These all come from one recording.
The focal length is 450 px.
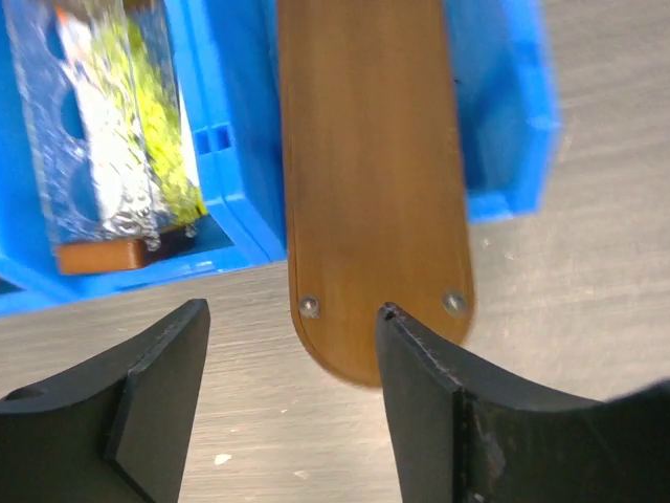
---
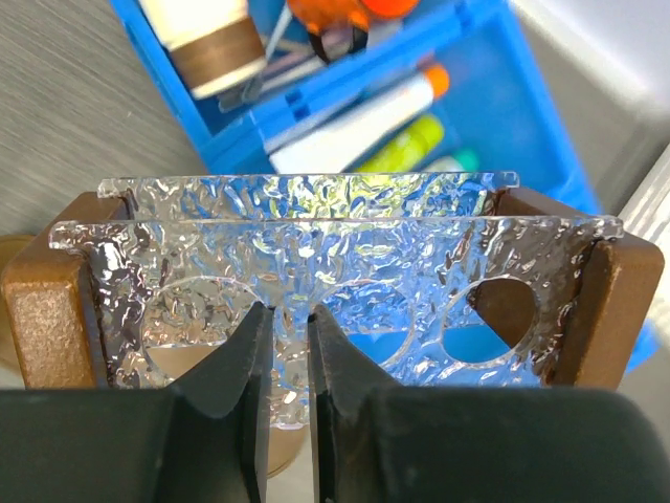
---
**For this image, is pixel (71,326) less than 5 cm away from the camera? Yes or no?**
no

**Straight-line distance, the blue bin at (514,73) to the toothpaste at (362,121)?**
11.9 cm

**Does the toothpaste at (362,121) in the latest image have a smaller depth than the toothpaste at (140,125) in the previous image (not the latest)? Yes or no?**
no

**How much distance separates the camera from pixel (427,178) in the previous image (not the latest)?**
23.6 cm

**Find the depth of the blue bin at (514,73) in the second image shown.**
35.7 cm

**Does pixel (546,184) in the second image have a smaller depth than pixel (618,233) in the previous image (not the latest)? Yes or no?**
no

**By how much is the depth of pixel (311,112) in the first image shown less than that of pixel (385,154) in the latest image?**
16.5 cm

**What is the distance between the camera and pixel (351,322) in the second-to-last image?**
24.0 cm

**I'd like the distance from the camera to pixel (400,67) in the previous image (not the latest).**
24.0 cm

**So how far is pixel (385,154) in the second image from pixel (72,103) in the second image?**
26.5 cm

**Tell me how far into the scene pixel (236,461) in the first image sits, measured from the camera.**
34.4 cm

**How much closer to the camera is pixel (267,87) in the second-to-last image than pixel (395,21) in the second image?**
6.4 cm

